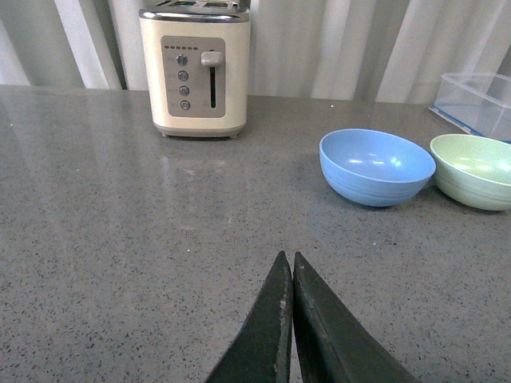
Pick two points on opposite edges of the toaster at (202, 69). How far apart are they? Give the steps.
Actual span ≈ 14.4 cm
Edge pixels: (146, 69), (247, 69)
Span in pixels = 247 − 146 = 101 px
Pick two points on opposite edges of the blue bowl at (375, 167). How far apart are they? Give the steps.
Actual span ≈ 11.6 cm
Edge pixels: (320, 157), (428, 179)
Span in pixels = √((428 − 320)² + (179 − 157)²) = 110 px
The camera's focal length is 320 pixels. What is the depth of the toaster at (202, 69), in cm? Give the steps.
Depth = focal length × actual span ÷ span in pixels = 320 × 14.4 ÷ 101 = 45.6 cm
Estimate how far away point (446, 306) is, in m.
0.269
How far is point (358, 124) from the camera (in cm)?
61.7
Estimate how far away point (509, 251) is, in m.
0.332
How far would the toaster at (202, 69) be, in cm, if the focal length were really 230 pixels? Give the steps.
Depth = focal length × actual span ÷ span in pixels = 230 × 14.4 ÷ 101 = 32.8 cm
